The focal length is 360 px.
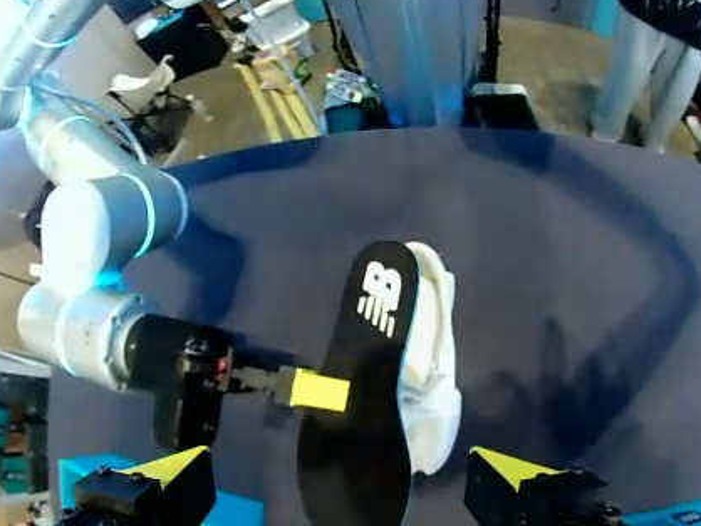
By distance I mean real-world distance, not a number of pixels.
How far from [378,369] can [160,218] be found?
275 millimetres

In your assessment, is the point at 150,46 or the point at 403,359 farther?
the point at 150,46

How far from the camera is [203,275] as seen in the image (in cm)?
60.5

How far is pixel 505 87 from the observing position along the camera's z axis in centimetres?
111.0

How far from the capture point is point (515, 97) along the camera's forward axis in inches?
42.64

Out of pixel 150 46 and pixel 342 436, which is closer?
pixel 342 436

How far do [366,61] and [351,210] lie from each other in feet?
1.741

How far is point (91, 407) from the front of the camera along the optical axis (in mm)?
574

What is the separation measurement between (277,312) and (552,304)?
0.418 m

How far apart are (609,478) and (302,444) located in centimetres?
45.9

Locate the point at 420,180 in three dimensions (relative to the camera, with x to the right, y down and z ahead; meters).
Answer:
(0.114, -0.139, 0.568)

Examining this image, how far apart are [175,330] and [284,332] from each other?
0.287m

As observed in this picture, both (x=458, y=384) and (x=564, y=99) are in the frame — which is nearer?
(x=458, y=384)

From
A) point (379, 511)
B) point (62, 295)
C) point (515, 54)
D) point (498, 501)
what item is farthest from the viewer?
point (515, 54)

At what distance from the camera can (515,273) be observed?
480 mm

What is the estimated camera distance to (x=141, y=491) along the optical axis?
0.193 feet

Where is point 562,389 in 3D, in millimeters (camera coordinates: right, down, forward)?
(299, 164, 408)

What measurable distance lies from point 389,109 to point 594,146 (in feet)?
2.002

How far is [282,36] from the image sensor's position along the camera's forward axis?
1.727 metres

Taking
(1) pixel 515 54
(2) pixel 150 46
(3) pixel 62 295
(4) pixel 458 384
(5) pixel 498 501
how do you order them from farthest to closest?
1. (2) pixel 150 46
2. (1) pixel 515 54
3. (4) pixel 458 384
4. (3) pixel 62 295
5. (5) pixel 498 501

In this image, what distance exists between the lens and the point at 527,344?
1.452ft

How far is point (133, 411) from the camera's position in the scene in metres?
0.546

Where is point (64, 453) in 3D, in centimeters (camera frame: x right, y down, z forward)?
(-70.0, 42.6, 55.5)
